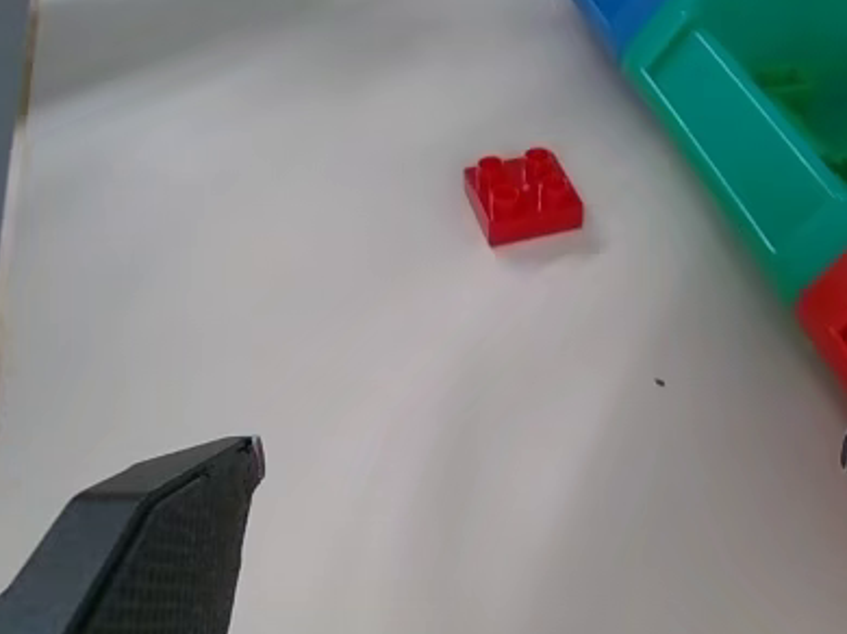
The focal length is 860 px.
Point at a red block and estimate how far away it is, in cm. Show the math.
Pixel: (522, 198)
Edges: (474, 205), (571, 184)
Span in the image = √((571 - 474)² + (205 - 184)²) = 99 px
Actual span ≈ 3.2 cm
Depth = focal length · actual span / span in the image = 860 · 3.2 / 99 = 27.8 cm
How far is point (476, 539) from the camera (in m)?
0.216
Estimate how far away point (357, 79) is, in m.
0.336
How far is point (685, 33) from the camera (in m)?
0.269
